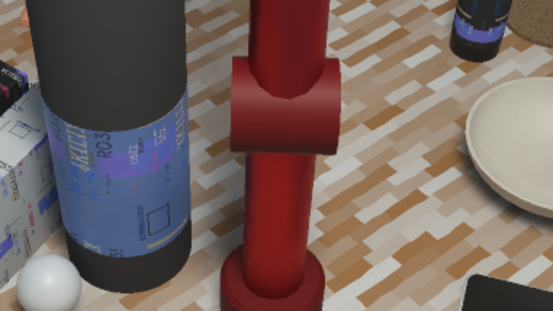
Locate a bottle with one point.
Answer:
(112,71)

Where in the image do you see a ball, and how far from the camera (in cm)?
(48, 287), 65.3 cm

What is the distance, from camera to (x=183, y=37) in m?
0.584

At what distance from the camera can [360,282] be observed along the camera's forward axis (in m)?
0.714

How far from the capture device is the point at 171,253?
2.265 feet

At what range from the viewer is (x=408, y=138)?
32.01 inches

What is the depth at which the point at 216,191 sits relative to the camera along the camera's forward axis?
2.516 ft
